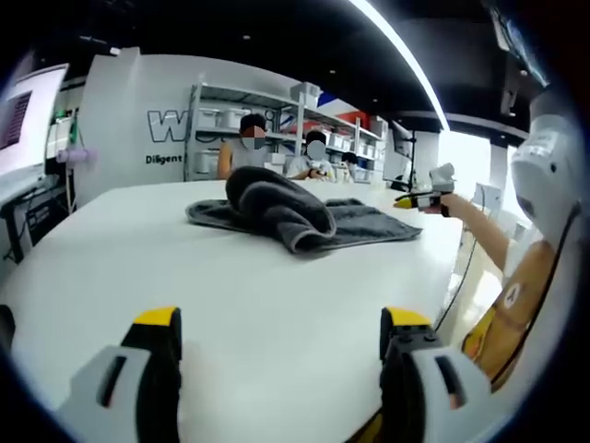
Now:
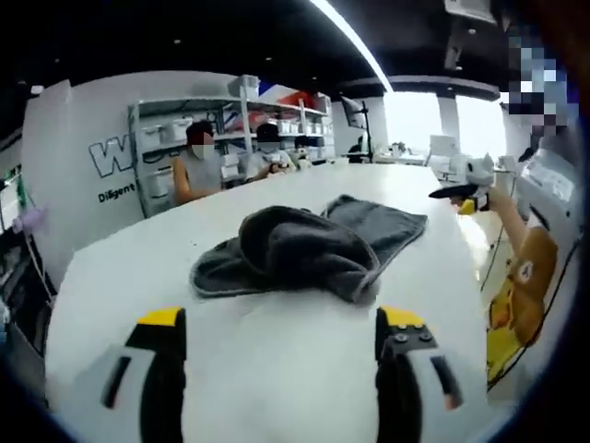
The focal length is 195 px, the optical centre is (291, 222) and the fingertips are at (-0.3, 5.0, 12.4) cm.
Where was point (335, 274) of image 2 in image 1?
[283, 222]
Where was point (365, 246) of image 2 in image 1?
[328, 217]
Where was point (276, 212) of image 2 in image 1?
[261, 172]
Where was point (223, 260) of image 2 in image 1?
[219, 206]
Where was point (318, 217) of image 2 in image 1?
[294, 184]
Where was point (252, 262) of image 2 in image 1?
[233, 206]
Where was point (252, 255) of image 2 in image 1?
[234, 200]
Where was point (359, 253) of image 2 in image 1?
[321, 221]
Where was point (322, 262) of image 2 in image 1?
[275, 210]
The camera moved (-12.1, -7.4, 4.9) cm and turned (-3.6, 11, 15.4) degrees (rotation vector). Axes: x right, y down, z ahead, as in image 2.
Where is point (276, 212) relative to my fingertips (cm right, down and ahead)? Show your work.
Match in image 1: (261, 172)
Lens distortion: small
With the camera's turn undone = (261, 172) rotated by (3.6, -11, -15.4) degrees = (205, 171)
Shift in x = 205 - 276 = -71 px
Pixels from centre = 205 - 291 = -86 px
Depth = (focal length * move right - pixels from centre * move ahead) / shift = (195 * (-12.1) - (-86) * 4.9) / (-71) = (-2359.5 - (-421.4)) / (-71) = -1938.1 / (-71) = 27.3 cm
Right of the camera = (x - centre x) * depth / focal length = (276 - 291) * 27.3 / 195 = -2.1 cm
Down from the camera = (y - centre y) * depth / focal length = (212 - 222) * 27.3 / 195 = -1.4 cm
From the fingertips = (right, down, depth) - fingertips = (-2.1, -1.4, 27.3) - (-0.3, 5.0, 12.4) = (-1.8, -6.4, 14.9) cm
Would the fingertips close on that exact spot? no
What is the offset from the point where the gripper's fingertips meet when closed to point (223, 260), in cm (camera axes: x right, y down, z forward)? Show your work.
Match in image 1: (219, 206)
Lens distortion: small
With the camera's turn undone = (219, 206) rotated by (3.6, -11, -15.4) degrees = (169, 219)
Shift in x = 169 - 223 = -54 px
Pixels from centre = 169 - 291 = -122 px
Depth = (focal length * move right - pixels from centre * move ahead) / shift = (195 * (-12.1) - (-122) * 4.9) / (-54) = (-2359.5 - (-597.8)) / (-54) = -1761.7 / (-54) = 32.6 cm
Right of the camera ≈ -11.9 cm
Down from the camera ≈ 6.8 cm
From the fingertips = (right, down, depth) - fingertips = (-11.9, 6.8, 32.6) - (-0.3, 5.0, 12.4) = (-11.6, 1.8, 20.2) cm
Would the fingertips close on that exact spot? no
